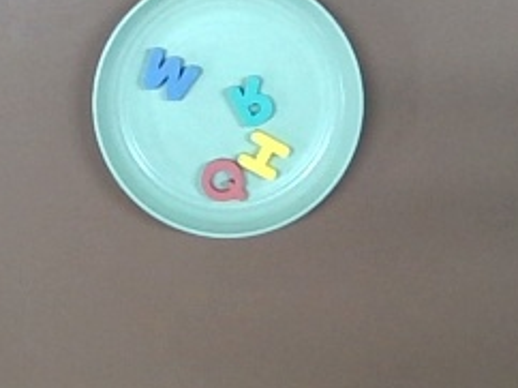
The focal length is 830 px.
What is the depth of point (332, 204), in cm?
64.9
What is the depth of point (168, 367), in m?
0.676
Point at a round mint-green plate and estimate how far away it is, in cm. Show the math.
Location: (240, 24)
Edge pixels: (93, 103), (362, 103)
Apparent size = 362 - 93 = 269 px
Physical size: about 19.9 cm
Distance = focal length * physical size / apparent size = 830 * 19.9 / 269 = 61.4 cm
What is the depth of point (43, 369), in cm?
67.8
